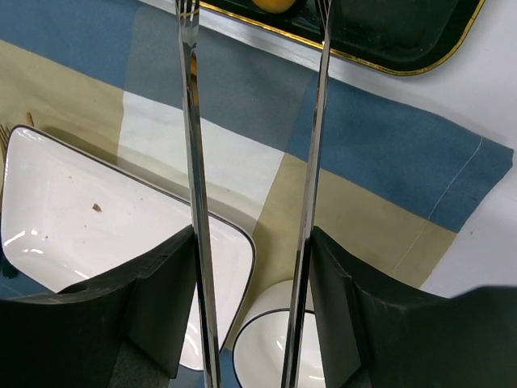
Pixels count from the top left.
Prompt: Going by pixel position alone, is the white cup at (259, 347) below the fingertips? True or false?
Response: True

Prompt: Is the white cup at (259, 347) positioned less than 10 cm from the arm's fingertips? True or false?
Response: False

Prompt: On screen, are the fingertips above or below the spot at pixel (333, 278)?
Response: Above

